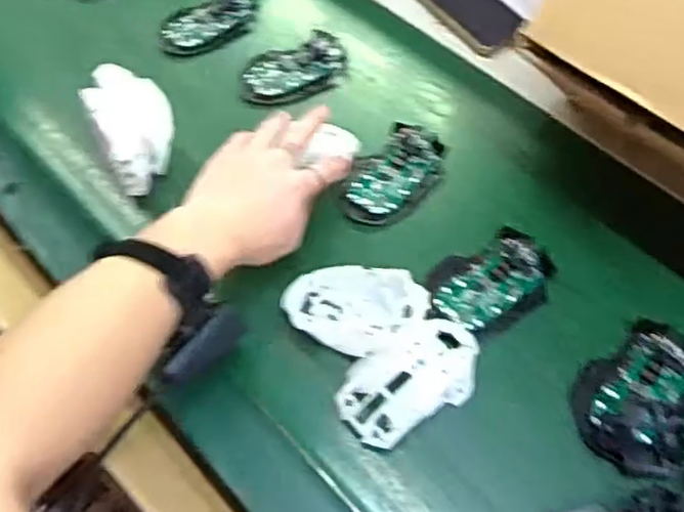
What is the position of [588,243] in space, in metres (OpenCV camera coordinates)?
(0.212, -0.011, 0.577)

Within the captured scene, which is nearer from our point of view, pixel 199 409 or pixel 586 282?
pixel 199 409

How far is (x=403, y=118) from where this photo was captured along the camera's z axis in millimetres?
651

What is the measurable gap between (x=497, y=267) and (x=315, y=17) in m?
0.36

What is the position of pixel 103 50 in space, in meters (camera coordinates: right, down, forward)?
(-0.246, -0.212, 0.692)

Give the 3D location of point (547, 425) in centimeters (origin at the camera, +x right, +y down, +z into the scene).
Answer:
(15.0, 12.4, 49.1)

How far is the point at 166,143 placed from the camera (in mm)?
590

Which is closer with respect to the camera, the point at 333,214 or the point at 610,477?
the point at 610,477

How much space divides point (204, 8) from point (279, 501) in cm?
51.7

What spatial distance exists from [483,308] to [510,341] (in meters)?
0.03

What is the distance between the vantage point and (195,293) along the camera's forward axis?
44.8 centimetres

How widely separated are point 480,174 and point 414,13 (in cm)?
24.2

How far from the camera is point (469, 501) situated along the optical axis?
46.1 cm

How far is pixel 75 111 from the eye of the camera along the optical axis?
0.63 m

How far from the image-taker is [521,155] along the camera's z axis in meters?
0.62

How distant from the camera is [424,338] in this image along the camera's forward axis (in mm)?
490

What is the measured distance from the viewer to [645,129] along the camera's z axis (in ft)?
1.59

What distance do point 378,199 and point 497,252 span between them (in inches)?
4.44

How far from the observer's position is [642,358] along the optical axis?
50.6 centimetres

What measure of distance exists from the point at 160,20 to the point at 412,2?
28.0 cm

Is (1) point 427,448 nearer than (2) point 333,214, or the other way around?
(1) point 427,448
